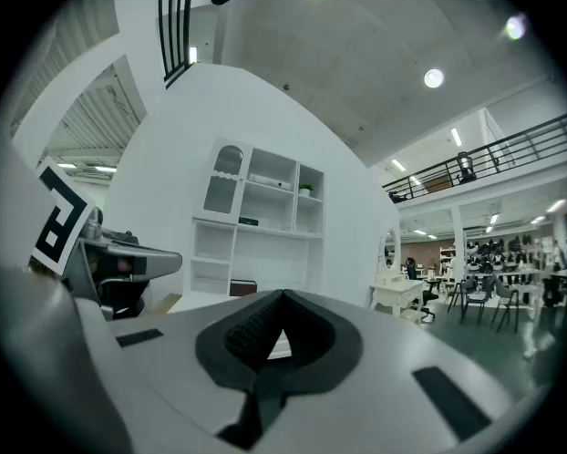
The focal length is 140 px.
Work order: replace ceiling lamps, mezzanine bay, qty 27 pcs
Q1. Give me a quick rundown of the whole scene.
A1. A wide fisheye shot looks over a gripper into a high-ceilinged indoor space with white walls. White furniture stands ahead, and a busier area with chairs and tables is off to the right. A railed upper level runs above that area.

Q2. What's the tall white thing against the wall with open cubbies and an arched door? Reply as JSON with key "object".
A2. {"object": "shelving unit"}

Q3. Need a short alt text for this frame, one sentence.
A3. Fisheye view past a dark gripper toward white furniture in a large, bright indoor workspace.

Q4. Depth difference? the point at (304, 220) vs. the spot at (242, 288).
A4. 0.42 m.

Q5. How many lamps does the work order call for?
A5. 27 pcs

